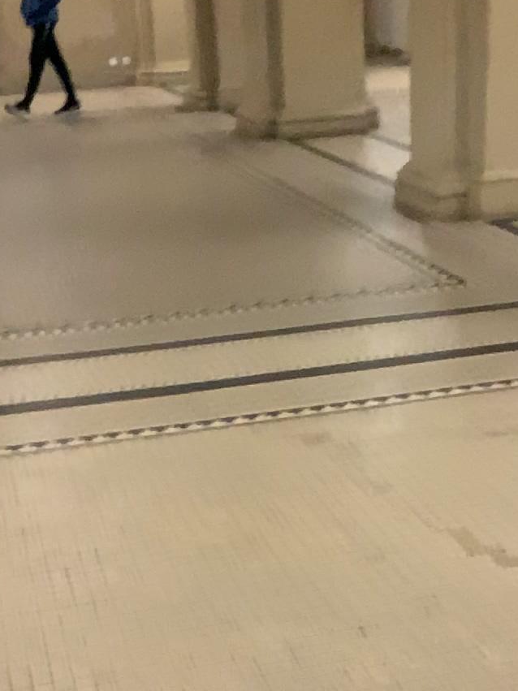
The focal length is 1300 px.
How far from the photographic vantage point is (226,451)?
410 cm

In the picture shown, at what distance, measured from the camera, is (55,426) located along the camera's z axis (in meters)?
4.40

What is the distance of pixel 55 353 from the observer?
16.5 ft

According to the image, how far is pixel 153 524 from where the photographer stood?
141 inches

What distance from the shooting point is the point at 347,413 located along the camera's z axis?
14.4ft

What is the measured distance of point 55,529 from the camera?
3.57 meters

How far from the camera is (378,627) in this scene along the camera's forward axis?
116 inches
